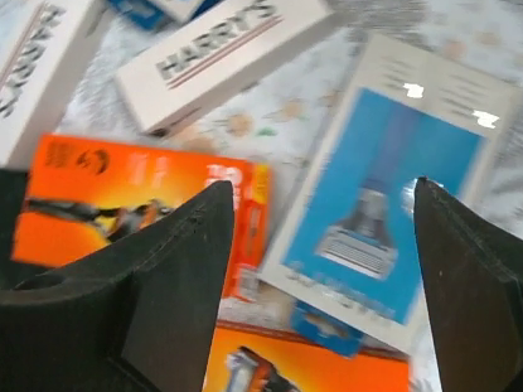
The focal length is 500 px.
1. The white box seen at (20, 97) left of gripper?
Yes.
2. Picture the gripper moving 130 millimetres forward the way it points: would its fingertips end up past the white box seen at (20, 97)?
No.
